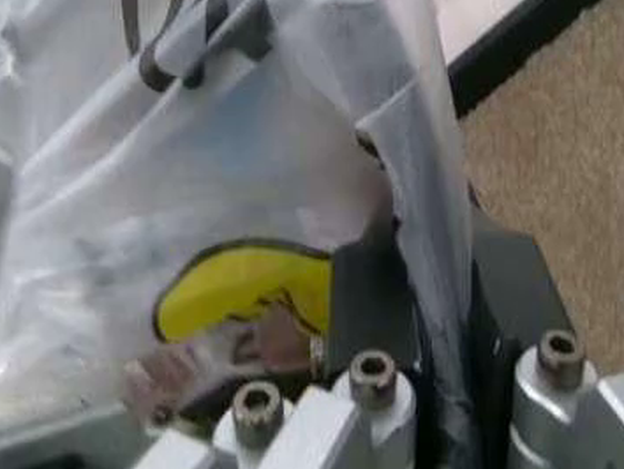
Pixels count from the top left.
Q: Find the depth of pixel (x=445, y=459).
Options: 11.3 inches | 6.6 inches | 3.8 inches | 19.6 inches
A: 3.8 inches
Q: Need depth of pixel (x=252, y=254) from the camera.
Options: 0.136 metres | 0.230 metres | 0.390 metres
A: 0.136 metres
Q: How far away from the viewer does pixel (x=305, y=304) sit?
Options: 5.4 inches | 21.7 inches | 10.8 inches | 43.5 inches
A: 5.4 inches
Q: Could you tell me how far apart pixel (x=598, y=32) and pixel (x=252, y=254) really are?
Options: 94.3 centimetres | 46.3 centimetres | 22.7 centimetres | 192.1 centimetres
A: 46.3 centimetres
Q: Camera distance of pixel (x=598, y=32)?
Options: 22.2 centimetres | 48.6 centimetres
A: 48.6 centimetres
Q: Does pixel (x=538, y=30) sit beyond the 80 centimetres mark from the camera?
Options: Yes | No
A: No
